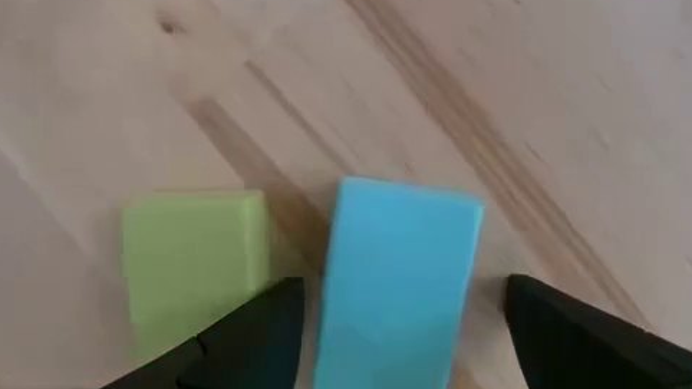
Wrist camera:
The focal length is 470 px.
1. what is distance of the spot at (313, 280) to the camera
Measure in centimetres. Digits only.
11.3
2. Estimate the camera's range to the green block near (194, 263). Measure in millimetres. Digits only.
100
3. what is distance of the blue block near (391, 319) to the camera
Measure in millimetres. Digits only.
96
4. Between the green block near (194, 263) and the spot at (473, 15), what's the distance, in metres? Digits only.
0.080
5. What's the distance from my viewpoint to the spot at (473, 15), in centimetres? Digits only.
10.0
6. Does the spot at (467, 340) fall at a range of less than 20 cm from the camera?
yep
